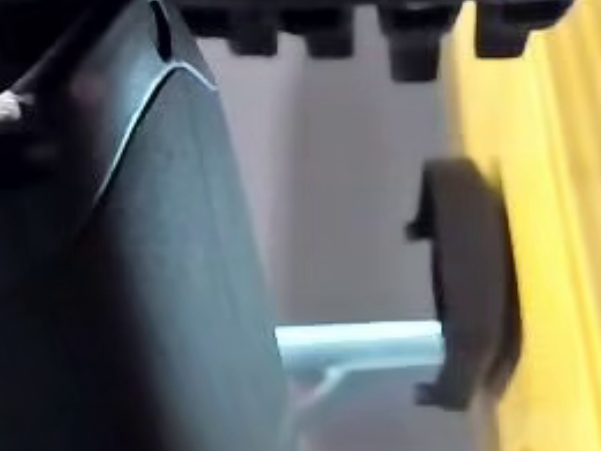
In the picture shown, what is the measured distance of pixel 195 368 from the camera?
0.256 ft

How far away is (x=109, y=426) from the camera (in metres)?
0.067

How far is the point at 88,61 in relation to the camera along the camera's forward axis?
2.44 inches

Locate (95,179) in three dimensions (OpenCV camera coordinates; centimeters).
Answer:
(-1.8, -0.4, 6.2)

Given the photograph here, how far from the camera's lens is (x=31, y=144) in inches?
2.23

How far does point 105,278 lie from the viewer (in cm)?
6.4

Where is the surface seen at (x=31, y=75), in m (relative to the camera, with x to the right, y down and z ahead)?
(-0.023, -0.013, 0.059)

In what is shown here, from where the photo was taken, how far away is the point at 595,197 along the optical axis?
0.921 ft

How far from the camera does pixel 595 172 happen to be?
0.284 metres

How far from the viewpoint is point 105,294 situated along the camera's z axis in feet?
0.210

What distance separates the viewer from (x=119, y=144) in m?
0.066

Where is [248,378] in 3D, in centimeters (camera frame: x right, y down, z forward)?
(-0.6, 1.8, 9.1)

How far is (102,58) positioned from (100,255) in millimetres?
18
